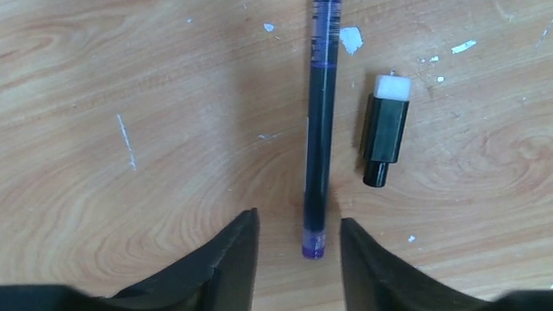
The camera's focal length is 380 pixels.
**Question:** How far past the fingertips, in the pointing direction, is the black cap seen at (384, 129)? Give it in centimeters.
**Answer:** The black cap seen at (384, 129): 1.9 cm.

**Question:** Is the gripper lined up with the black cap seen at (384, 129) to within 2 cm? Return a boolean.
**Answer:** false

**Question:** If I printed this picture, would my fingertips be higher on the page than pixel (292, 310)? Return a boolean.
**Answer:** True.

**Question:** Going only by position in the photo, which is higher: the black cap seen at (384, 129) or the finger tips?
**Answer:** The black cap seen at (384, 129) is higher in the photo.

